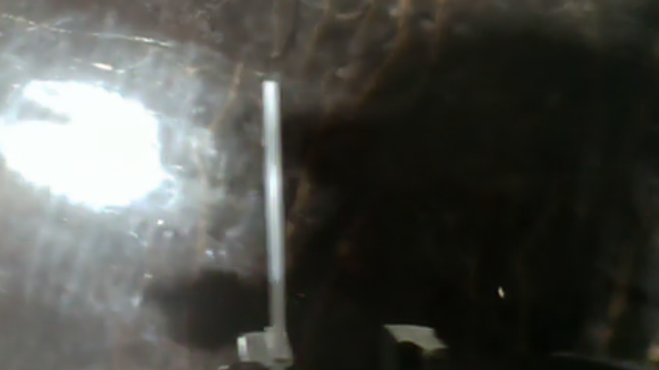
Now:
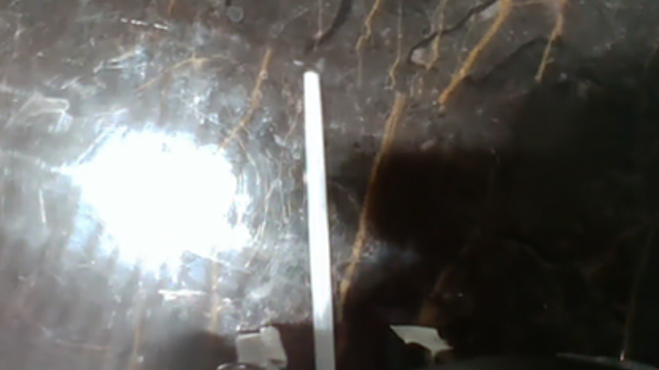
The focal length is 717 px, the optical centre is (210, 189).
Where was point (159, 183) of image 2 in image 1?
[162, 155]
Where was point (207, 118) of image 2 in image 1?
[197, 109]
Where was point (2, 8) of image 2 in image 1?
[50, 26]
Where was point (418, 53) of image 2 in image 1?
[341, 70]
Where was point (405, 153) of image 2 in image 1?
[334, 139]
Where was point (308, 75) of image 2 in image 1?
[267, 83]
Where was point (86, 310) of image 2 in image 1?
[109, 242]
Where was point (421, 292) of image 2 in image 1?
[337, 233]
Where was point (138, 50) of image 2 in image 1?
[149, 60]
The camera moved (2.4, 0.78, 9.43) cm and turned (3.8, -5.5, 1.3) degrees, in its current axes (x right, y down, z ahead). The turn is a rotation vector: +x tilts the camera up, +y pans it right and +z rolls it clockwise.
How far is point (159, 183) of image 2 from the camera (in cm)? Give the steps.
In image 1: (162, 155)
Lens distortion: small
Corrected for the turn = (162, 155) rotated by (-3.8, 5.5, -1.3) degrees = (231, 203)
Disparity in x = 231 - 159 = 72 px
Pixels from centre = 231 - 210 = 21 px
Depth = (focal length * move right - pixels from centre * move ahead) / disparity = (717 * 2.4 - 21 * 9.43) / 72 = (1720.8 - 198.03) / 72 = 1522.77 / 72 = 21.1 cm
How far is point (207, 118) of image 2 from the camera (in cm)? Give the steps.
In image 1: (197, 109)
Lens distortion: small
Corrected for the turn = (197, 109) rotated by (-3.8, 5.5, -1.3) degrees = (265, 156)
Disparity in x = 265 - 207 = 58 px
Pixels from centre = 265 - 210 = 55 px
Depth = (focal length * move right - pixels from centre * move ahead) / disparity = (717 * 2.4 - 55 * 9.43) / 58 = (1720.8 - 518.65) / 58 = 1202.15 / 58 = 20.7 cm
